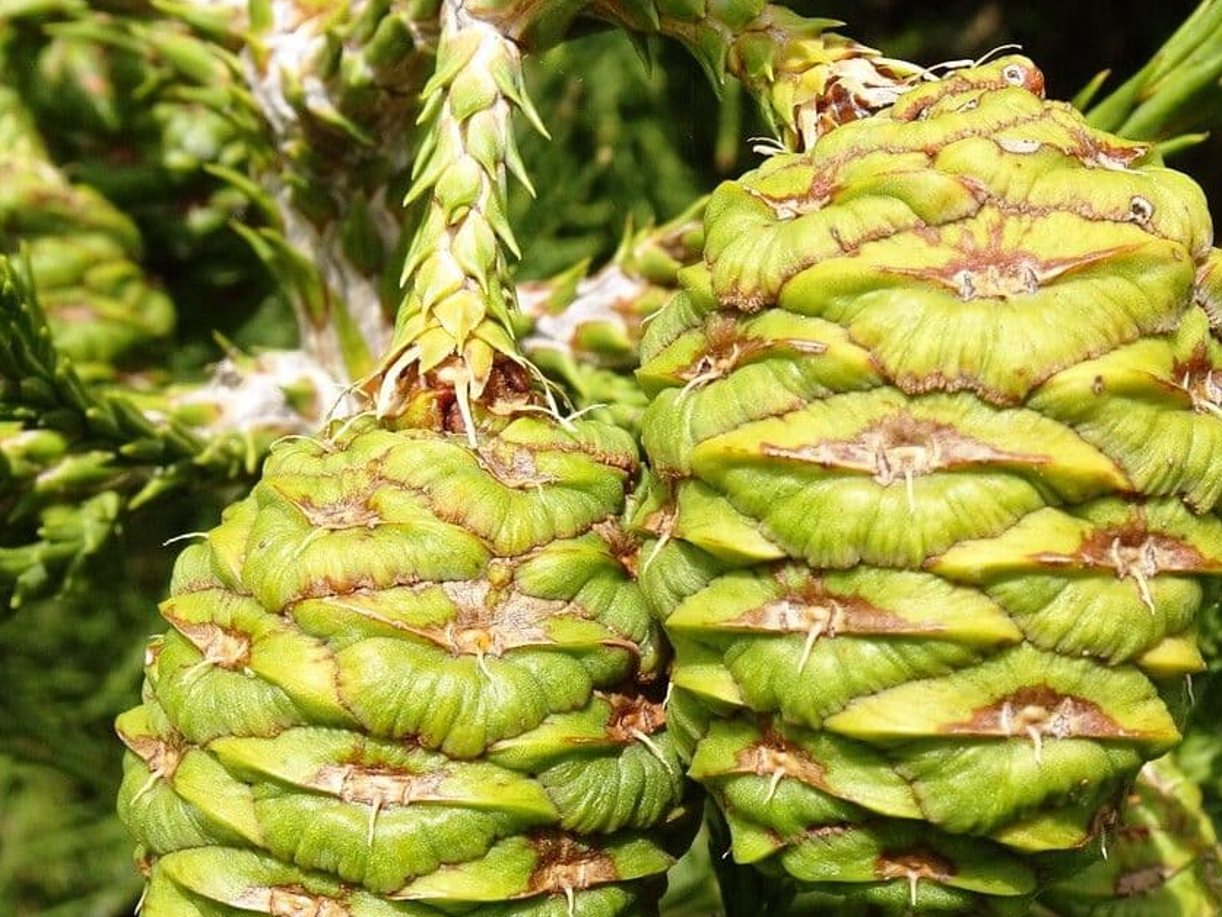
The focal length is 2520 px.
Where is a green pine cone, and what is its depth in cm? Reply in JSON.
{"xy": [945, 494], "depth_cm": 15.7}
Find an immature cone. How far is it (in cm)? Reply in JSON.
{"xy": [412, 727], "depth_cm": 16.5}
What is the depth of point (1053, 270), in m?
0.159
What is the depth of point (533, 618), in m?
0.170
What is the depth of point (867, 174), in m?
0.164
